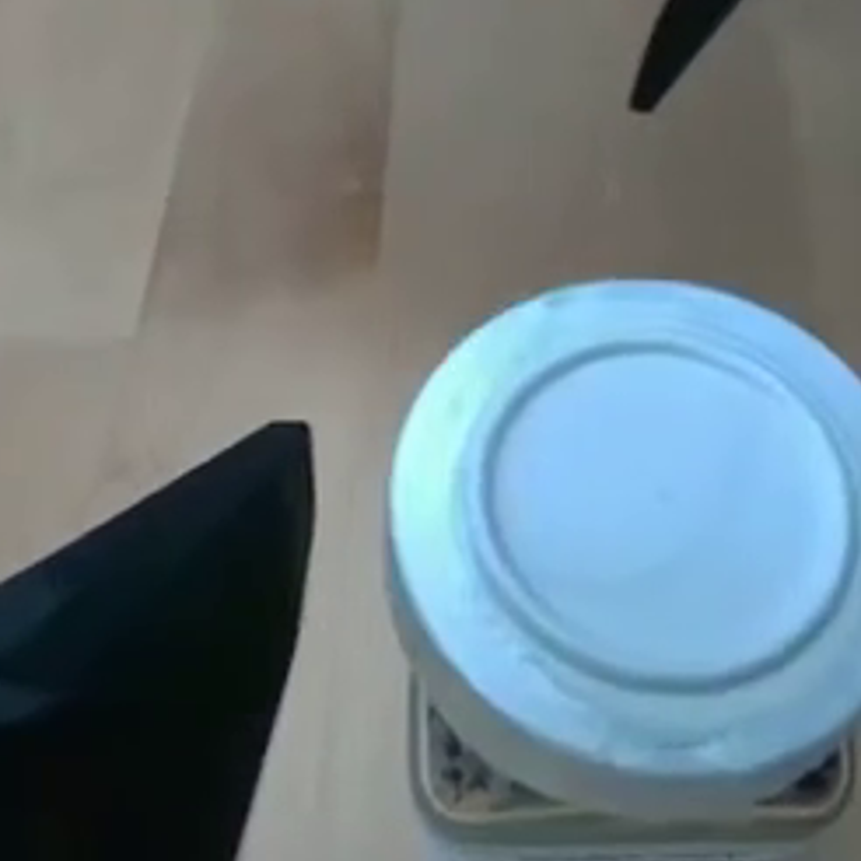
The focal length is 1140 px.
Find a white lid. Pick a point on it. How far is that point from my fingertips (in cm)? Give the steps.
Where the fingertips would meet: pixel (563, 476), depth ≈ 11.0 cm
White lid: pixel (663, 526), depth ≈ 9.3 cm
Forward = object depth - fingertip depth = 9.3 - 11.0 = -1.7 cm
Right of the fingertips ≈ 0.7 cm
Down from the fingertips ≈ 0.1 cm
Distance = sqrt(forward^2 + right^2 + down^2) = sqrt((-1.7)^2 + 0.7^2 + 0.1^2) = 1.8 cm
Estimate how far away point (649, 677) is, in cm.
8.5
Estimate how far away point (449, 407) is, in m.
0.10
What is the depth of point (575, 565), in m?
0.09
